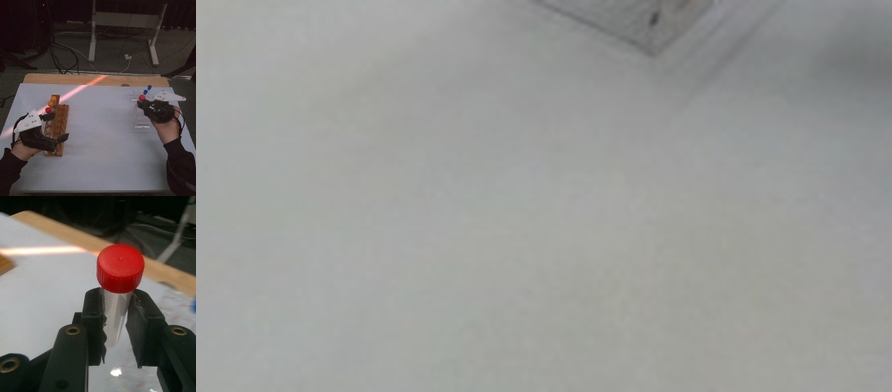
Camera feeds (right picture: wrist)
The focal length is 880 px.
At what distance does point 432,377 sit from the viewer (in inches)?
11.15

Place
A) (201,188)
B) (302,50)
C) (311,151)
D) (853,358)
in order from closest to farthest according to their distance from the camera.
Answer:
(853,358)
(201,188)
(311,151)
(302,50)

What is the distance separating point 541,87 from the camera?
0.403 metres

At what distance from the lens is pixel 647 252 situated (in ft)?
1.094

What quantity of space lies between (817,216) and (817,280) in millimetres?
35

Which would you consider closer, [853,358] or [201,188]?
[853,358]

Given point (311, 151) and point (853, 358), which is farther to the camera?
point (311, 151)

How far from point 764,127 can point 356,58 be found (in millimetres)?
189

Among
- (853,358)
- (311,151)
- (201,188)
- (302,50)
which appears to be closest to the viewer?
(853,358)

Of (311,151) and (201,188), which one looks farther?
(311,151)

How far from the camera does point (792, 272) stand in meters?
0.334

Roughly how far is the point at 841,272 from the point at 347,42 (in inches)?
9.43

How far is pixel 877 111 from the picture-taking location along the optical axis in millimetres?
414

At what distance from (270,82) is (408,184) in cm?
9.1

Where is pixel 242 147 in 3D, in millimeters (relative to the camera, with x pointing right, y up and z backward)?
(-123, 20, -352)

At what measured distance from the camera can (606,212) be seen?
0.347 metres

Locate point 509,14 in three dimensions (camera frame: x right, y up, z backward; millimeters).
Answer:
(-18, 94, -445)

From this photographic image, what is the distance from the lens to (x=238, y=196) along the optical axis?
1.086 ft

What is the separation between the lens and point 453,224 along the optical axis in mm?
333

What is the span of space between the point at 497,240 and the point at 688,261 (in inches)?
2.77

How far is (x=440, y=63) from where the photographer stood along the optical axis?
0.409m

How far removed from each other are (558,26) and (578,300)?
17.7 cm

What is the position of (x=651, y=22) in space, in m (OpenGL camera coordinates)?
(0.050, 0.083, -0.414)
